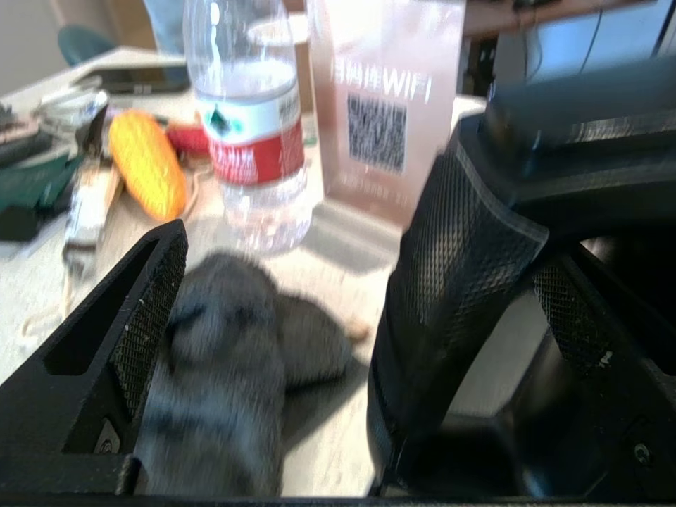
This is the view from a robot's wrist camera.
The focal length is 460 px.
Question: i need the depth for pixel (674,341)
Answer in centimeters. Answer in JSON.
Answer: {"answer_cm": 8.3}

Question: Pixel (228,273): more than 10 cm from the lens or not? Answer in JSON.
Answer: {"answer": true}

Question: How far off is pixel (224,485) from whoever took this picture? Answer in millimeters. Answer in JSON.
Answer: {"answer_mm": 193}

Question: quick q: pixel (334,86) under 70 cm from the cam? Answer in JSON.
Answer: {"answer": true}

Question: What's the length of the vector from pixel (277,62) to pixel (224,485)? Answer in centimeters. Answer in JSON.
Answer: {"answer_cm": 22.1}

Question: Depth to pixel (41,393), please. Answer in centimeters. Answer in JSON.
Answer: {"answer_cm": 6.9}

